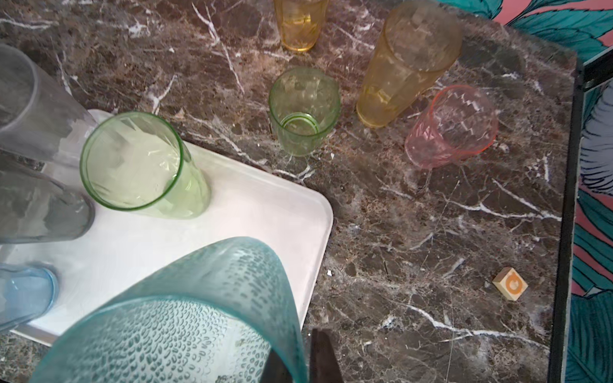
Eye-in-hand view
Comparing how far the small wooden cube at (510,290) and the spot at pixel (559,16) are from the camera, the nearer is the small wooden cube at (510,290).
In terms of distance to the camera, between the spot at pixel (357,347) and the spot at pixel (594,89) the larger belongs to the spot at pixel (594,89).
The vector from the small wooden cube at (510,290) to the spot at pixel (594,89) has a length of 42.6 cm.
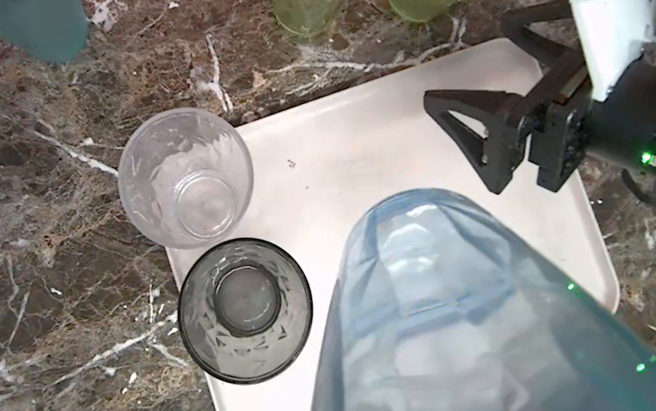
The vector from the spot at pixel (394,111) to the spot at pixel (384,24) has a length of 8.1 cm.
